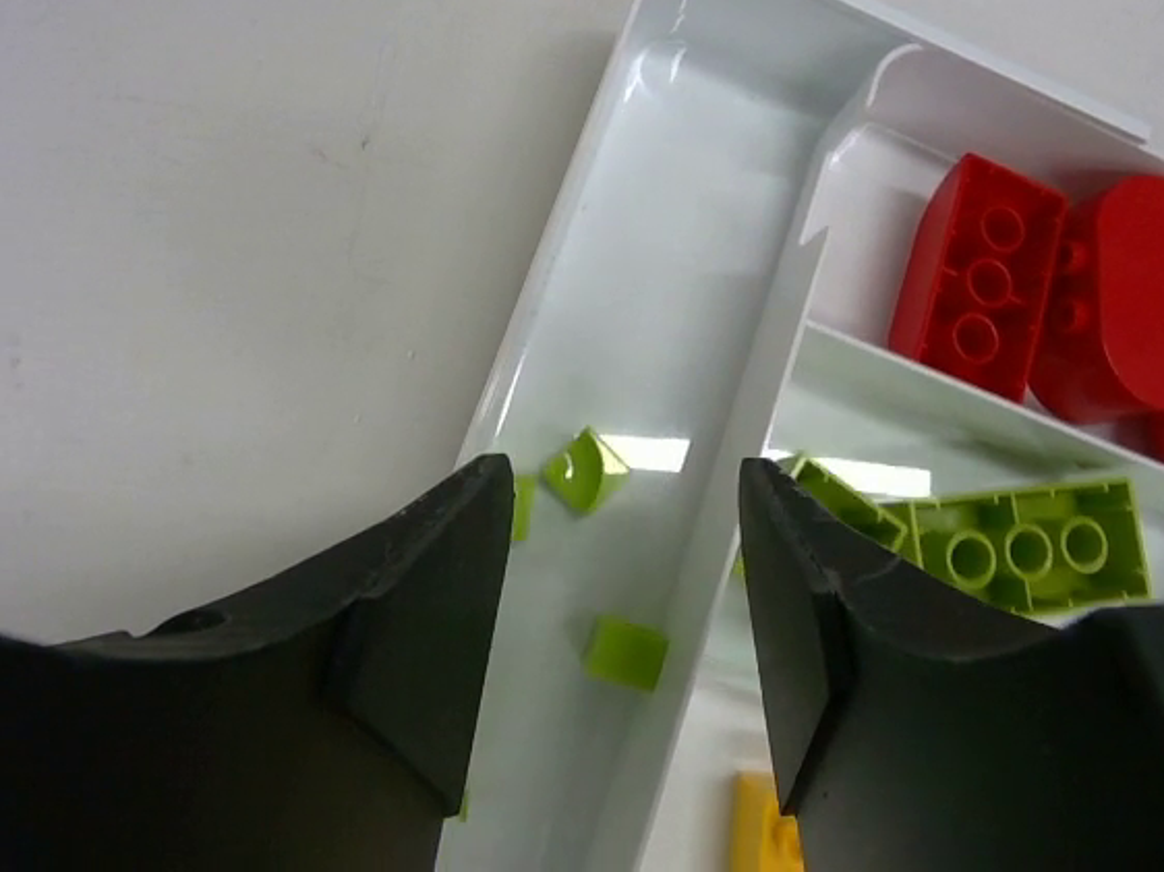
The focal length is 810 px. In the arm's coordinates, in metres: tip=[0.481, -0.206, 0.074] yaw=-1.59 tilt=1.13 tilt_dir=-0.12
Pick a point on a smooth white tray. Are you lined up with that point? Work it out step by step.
Smooth white tray: at (775, 127)
Where the gripper would land if lowered vertically: (603, 499)
Error right in the image ~ 0.049 m
Error up in the image ~ 0.106 m
Image right, in the arm's axes = (cos(yaw), sin(yaw)) = (cos(-1.59), sin(-1.59)) = (-0.019, -1.000)
Image up, in the arm's axes = (-sin(yaw), cos(yaw)) = (1.000, -0.019)
Move = error right * image right + error up * image up = 0.049 * (-0.019, -1.000) + 0.106 * (1.000, -0.019) = (0.105, -0.051) m
Goal = tip + move = (0.481, -0.206) + (0.105, -0.051) = (0.586, -0.257) m
Distance to move = sqrt(0.105**2 + (-0.051)**2) = 0.117 m
Lined up (within 0.02 m)? 0.117 >= 0.02, so no
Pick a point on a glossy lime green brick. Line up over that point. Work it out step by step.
Glossy lime green brick: at (628, 653)
Where the gripper would land if lowered vertically: (603, 499)
Error right in the image ~ 0.006 m
Error up in the image ~ -0.035 m
Image right, in the arm's axes = (cos(yaw), sin(yaw)) = (cos(-1.59), sin(-1.59)) = (-0.019, -1.000)
Image up, in the arm's axes = (-sin(yaw), cos(yaw)) = (1.000, -0.019)
Move = error right * image right + error up * image up = 0.006 * (-0.019, -1.000) + (-0.035) * (1.000, -0.019) = (-0.035, -0.005) m
Goal = tip + move = (0.481, -0.206) + (-0.035, -0.005) = (0.446, -0.211) m
Distance to move = sqrt((-0.035)**2 + (-0.005)**2) = 0.035 m
Already lined up (within 0.02 m)? 0.035 >= 0.02, so no
